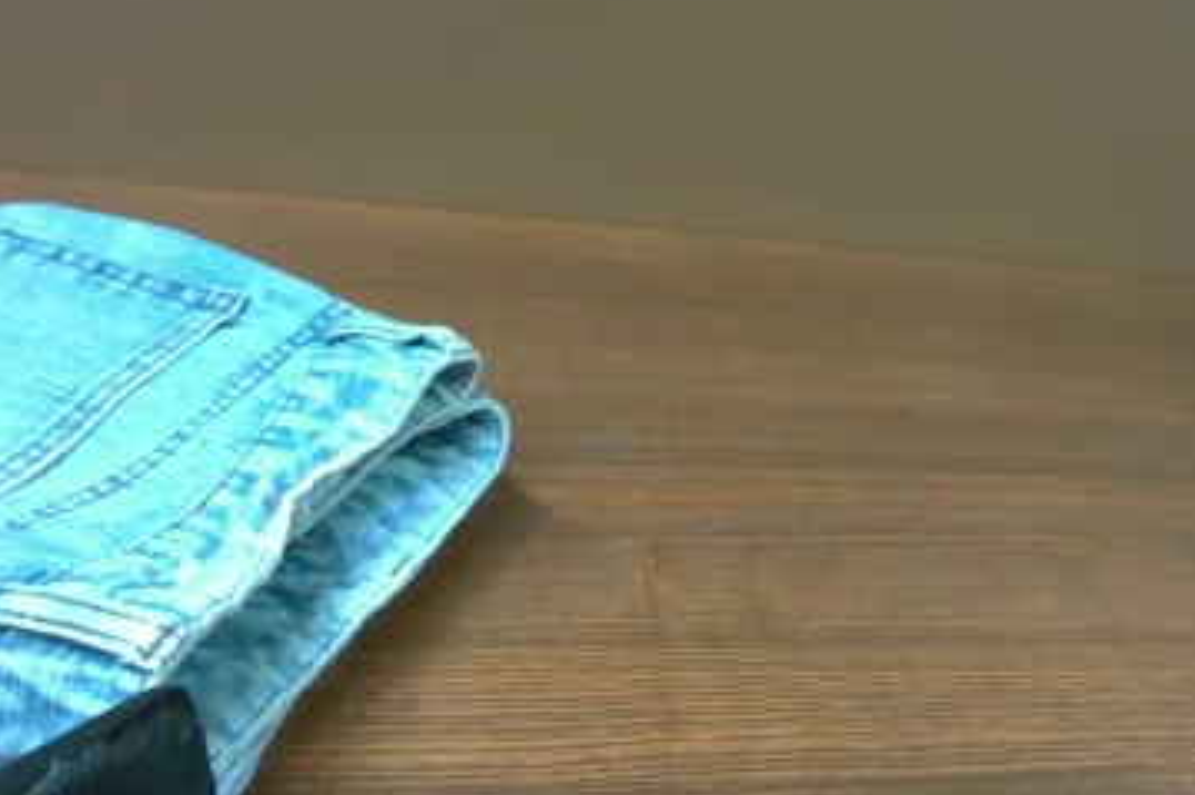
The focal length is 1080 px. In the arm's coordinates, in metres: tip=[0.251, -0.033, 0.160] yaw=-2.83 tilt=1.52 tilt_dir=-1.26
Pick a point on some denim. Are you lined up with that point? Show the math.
Denim: at (78, 464)
Going straight down, the gripper lands: below the image
Offset right in the image ~ -0.173 m
Offset up in the image ~ 0.191 m
Image right, in the arm's axes = (cos(yaw), sin(yaw)) = (cos(-2.83), sin(-2.83)) = (-0.952, -0.307)
Image up, in the arm's axes = (-sin(yaw), cos(yaw)) = (0.307, -0.952)
Move = offset right * image right + offset up * image up = -0.173 * (-0.952, -0.307) + 0.191 * (0.307, -0.952) = (0.223, -0.129) m
Target = tip + move = (0.251, -0.033) + (0.223, -0.129) = (0.474, -0.162) m
Distance to move = sqrt(0.223**2 + (-0.129)**2) = 0.258 m
Lined up (within 0.02 m)? 0.258 >= 0.02, so no
